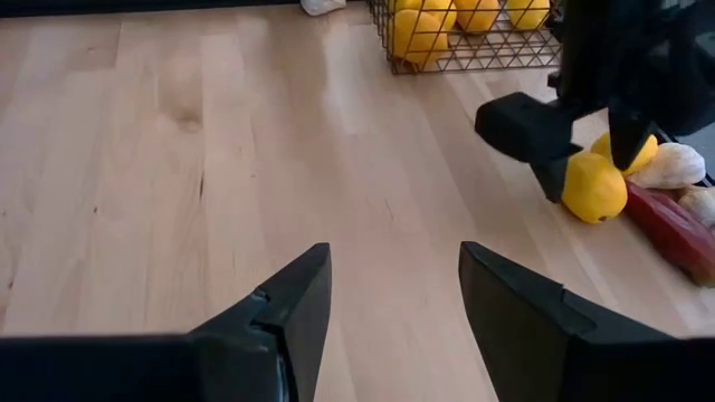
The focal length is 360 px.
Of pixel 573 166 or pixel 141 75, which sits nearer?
pixel 573 166

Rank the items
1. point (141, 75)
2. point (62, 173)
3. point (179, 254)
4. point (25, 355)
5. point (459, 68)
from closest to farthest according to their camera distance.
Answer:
point (25, 355) → point (179, 254) → point (62, 173) → point (141, 75) → point (459, 68)

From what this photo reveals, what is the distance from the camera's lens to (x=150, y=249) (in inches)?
11.59

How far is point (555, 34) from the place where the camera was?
501 mm

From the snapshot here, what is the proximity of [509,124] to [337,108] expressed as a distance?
198mm

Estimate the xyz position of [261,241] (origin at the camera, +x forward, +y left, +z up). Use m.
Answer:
(0.306, 0.080, -0.036)

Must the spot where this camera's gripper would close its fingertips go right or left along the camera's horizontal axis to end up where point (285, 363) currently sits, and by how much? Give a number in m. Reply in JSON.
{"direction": "left", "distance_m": 0.023}

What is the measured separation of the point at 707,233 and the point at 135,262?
1.595 feet

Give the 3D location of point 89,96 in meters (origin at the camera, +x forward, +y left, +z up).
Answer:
(0.376, 0.280, 0.109)

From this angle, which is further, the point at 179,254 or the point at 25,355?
the point at 179,254

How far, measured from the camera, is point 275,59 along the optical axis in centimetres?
43.2

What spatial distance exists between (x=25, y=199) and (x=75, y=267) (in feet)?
0.289

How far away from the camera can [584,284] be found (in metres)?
0.311

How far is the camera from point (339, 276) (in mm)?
296

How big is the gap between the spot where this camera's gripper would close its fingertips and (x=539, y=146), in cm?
18.5

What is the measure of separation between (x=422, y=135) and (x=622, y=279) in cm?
22.7

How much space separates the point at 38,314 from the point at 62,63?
0.290 m

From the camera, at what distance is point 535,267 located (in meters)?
0.316

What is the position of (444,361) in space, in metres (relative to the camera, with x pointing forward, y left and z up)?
(0.268, -0.065, -0.120)

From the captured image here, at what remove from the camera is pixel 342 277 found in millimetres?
296

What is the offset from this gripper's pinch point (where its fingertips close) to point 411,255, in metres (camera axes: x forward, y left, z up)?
(0.203, -0.037, -0.029)

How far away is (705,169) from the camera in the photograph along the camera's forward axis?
378 millimetres

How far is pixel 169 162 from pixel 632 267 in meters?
0.438

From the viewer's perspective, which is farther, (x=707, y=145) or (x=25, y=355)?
(x=707, y=145)

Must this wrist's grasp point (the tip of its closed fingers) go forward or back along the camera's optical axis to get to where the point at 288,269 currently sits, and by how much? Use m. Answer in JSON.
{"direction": "back", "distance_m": 0.024}

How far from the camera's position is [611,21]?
0.227 meters

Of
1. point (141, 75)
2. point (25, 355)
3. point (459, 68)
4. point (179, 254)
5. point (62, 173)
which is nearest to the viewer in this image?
point (25, 355)
